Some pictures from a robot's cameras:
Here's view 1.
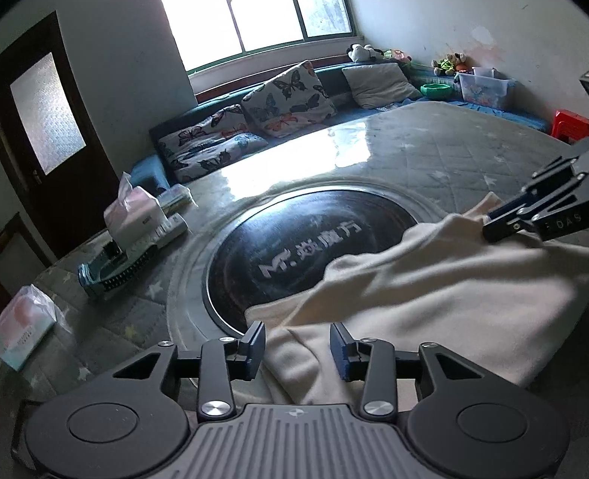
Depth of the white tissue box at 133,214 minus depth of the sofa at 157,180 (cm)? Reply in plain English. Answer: That's about -85.8 cm.
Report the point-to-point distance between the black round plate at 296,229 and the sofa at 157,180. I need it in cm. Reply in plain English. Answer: Close to 115.3 cm.
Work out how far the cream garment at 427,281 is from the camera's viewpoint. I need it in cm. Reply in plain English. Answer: I'd estimate 19.0 cm.
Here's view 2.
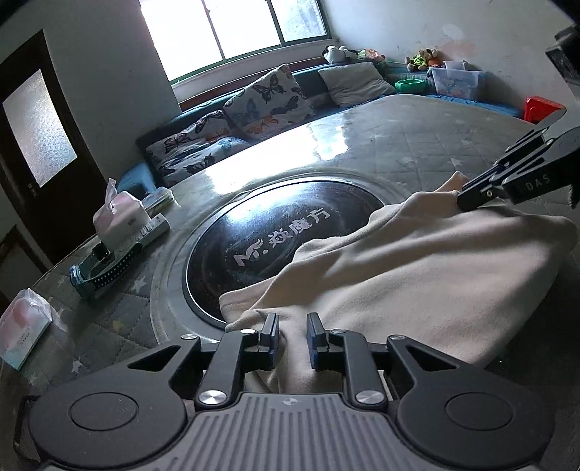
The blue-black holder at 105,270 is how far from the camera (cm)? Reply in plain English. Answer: I'd estimate 31.1 cm.
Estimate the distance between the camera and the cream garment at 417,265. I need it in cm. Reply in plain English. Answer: It's about 17.2 cm away.
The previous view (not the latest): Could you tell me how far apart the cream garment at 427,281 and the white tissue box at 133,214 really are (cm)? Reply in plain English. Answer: roughly 38.8 cm
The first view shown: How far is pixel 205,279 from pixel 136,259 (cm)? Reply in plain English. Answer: Around 11.8 cm.
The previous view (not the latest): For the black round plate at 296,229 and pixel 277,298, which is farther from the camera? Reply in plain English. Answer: The black round plate at 296,229 lies farther out.
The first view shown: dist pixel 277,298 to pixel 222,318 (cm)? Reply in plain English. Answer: Straight line: 5.4 cm.
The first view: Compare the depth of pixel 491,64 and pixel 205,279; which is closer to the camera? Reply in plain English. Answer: Pixel 205,279 is the nearer one.
